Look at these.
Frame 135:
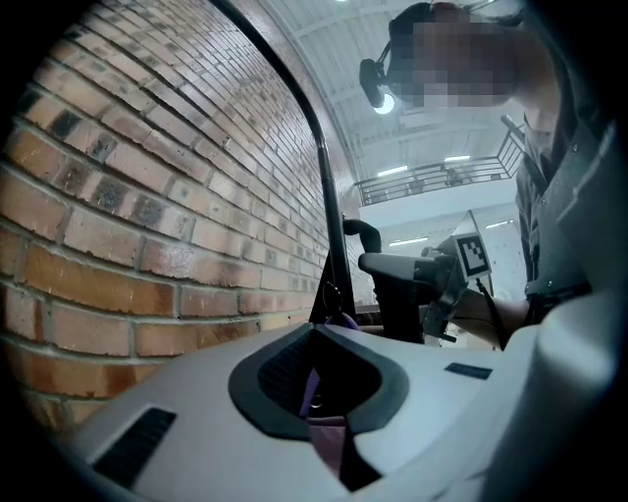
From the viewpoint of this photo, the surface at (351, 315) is 174 mm away.
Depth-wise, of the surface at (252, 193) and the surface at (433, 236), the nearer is the surface at (252, 193).
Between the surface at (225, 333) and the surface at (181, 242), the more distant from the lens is the surface at (225, 333).
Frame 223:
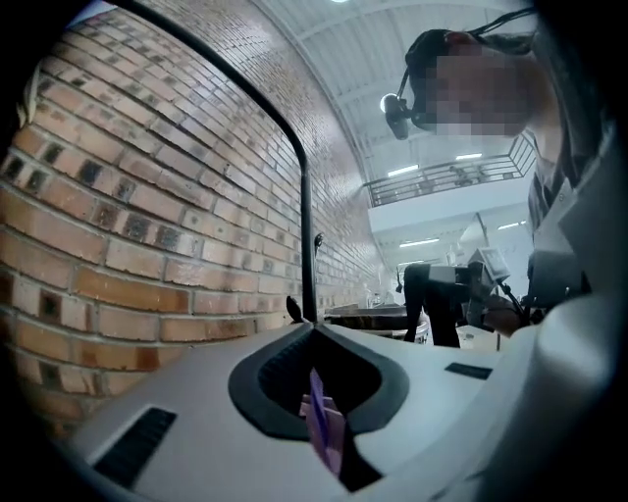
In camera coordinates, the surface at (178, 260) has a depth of 254 mm.
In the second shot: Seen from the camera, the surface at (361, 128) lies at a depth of 3701 mm.
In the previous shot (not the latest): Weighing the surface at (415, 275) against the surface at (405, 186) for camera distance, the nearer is the surface at (415, 275).
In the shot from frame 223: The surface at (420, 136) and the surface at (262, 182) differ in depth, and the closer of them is the surface at (262, 182).
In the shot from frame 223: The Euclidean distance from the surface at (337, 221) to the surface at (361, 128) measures 4426 mm.
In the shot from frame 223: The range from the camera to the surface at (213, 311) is 303 mm.
